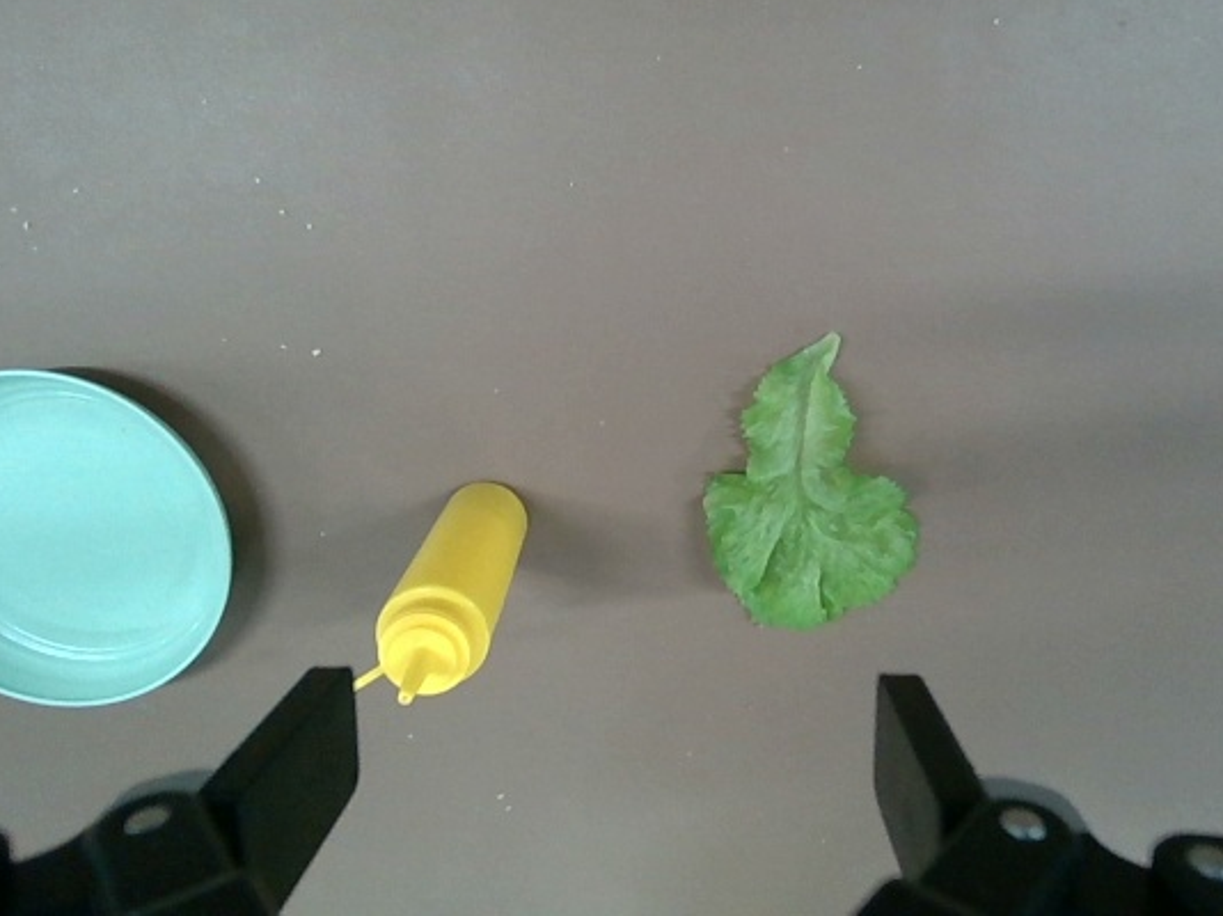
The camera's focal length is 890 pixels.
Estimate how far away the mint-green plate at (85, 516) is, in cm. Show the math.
True size ≈ 18.8 cm
Edges: (88, 383), (88, 704)
Size in the image = 704 − 383 = 321 px
Distance = focal length × true size / size in the image = 890 × 18.8 / 321 = 52.1 cm
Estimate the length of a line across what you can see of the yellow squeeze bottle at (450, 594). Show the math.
True size ≈ 4.7 cm
Edges: (406, 572), (498, 618)
Size in the image = √((498 − 406)² + (618 − 572)²) = 103 px
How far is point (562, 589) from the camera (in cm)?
51.6
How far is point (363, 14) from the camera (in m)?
0.45
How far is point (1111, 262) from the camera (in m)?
0.47
